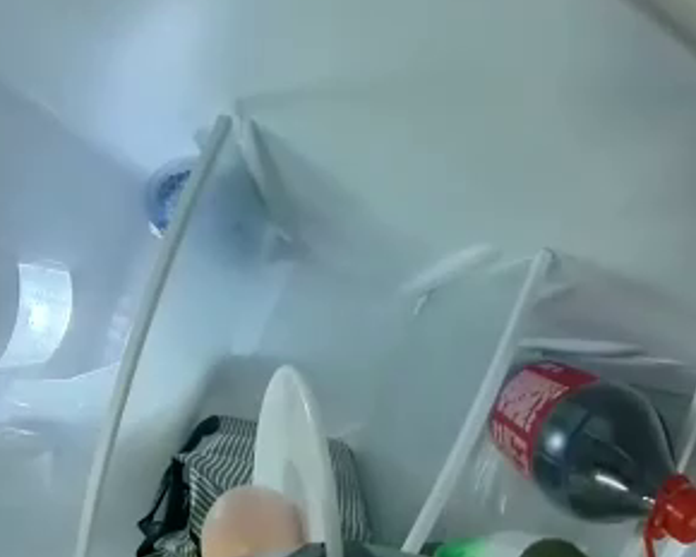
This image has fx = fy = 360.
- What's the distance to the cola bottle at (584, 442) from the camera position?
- In camera coordinates, the cola bottle at (584, 442) has a depth of 211 millimetres.
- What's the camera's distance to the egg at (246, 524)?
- The camera sees the egg at (246, 524) at a depth of 110 millimetres.
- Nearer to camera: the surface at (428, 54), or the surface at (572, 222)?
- Comparing the surface at (428, 54) with the surface at (572, 222), the nearer to the camera is the surface at (428, 54).
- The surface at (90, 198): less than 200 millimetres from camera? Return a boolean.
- false
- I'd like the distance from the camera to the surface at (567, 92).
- Looking through the camera, the surface at (567, 92) is about 118 millimetres away.
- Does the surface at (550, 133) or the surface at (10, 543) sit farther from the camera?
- Seen from the camera, of the surface at (550, 133) and the surface at (10, 543) the further one is the surface at (10, 543).
